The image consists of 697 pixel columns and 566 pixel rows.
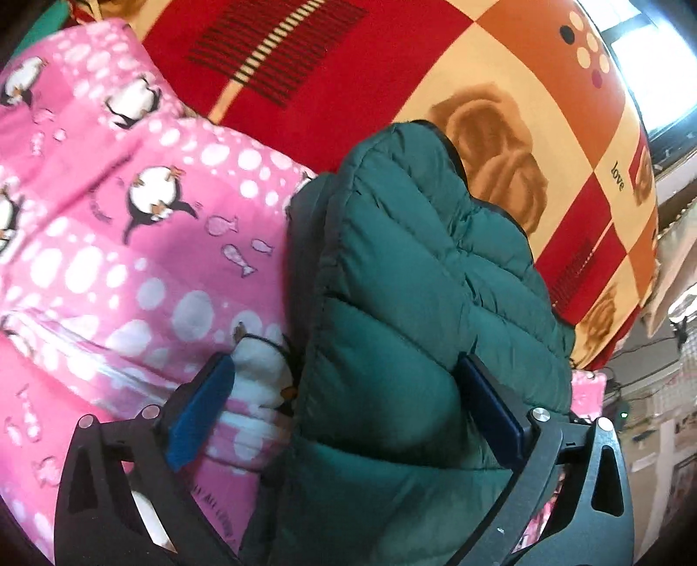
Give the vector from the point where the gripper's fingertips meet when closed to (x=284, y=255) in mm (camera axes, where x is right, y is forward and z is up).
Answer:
(-36, 26, 53)

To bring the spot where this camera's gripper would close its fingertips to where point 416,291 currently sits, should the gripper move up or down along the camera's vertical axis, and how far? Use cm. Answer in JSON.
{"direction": "up", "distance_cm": 3.3}

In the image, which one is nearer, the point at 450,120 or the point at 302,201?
the point at 302,201

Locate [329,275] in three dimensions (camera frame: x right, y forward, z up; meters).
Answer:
(-0.005, 0.091, 0.003)

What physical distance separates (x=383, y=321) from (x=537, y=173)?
300 mm

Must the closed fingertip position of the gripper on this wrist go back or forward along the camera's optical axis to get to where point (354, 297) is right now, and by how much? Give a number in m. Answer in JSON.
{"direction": "back", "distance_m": 0.042}

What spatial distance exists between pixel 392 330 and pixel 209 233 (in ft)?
0.35

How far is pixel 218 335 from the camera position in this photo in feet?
0.35

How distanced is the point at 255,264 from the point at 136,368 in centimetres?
8.4

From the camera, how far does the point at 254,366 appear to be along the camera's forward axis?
112 millimetres

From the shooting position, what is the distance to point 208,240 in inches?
5.05

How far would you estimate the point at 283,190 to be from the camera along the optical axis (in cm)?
17.9

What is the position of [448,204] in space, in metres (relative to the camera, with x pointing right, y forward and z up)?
(0.058, 0.140, 0.046)

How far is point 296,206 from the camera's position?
0.17 metres

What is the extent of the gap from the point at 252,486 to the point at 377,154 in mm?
162

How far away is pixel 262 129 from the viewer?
192mm

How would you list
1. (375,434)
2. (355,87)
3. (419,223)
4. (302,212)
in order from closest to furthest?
(375,434)
(419,223)
(302,212)
(355,87)

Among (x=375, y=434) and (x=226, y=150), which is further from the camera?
(x=226, y=150)

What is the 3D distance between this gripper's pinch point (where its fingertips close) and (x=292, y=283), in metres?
0.05

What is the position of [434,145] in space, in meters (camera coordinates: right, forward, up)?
(0.052, 0.135, 0.081)

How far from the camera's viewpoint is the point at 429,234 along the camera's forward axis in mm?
115

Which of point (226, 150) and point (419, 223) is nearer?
point (419, 223)

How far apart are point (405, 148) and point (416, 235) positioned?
0.05 m

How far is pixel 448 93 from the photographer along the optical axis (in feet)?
0.64

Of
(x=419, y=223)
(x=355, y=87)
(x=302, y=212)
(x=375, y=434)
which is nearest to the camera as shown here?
(x=375, y=434)

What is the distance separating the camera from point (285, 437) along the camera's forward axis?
107 mm

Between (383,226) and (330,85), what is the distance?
0.573ft
